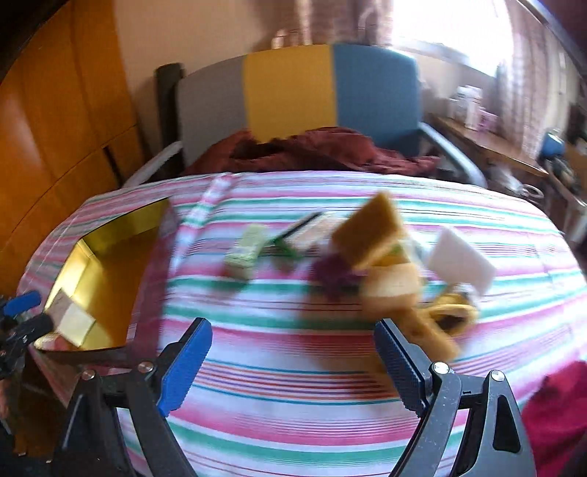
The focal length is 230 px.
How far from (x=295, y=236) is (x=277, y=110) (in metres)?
0.78

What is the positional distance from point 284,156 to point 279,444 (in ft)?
1.88

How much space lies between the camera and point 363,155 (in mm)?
515

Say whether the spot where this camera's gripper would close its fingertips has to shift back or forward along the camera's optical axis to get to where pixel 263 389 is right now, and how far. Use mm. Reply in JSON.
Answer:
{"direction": "forward", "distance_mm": 53}

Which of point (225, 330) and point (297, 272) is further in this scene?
point (297, 272)

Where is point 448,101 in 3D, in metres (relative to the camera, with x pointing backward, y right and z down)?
(-0.814, 0.882, -0.879)

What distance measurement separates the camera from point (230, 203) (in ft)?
1.31

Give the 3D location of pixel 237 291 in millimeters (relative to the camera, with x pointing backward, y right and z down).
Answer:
(-264, -65, 41)

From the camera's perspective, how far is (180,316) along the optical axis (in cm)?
24.2

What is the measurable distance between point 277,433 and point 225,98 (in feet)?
3.63

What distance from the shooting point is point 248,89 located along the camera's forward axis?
0.76 meters

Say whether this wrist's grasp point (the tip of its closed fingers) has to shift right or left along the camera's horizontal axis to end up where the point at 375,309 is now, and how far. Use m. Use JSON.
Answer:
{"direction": "right", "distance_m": 0.069}

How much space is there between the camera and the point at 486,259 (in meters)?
0.19

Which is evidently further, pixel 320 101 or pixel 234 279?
pixel 320 101

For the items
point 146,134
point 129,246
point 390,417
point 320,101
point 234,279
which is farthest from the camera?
point 146,134

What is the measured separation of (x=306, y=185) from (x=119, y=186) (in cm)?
127.8

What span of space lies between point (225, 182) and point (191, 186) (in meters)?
0.09

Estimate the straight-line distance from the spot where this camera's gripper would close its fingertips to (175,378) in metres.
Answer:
0.08

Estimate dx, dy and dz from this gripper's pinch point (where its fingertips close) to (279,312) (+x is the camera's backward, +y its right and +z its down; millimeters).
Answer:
(-112, -15, 23)

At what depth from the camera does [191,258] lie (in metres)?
0.31

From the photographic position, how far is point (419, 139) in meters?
0.77

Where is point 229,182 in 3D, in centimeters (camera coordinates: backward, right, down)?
(-47.3, -14.0, -16.6)

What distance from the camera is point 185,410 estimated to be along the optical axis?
164 mm

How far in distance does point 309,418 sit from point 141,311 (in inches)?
7.66

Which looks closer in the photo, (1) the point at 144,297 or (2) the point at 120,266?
(1) the point at 144,297

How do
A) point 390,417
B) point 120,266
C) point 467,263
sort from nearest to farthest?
1. point 390,417
2. point 467,263
3. point 120,266

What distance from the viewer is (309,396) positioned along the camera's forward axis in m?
0.17
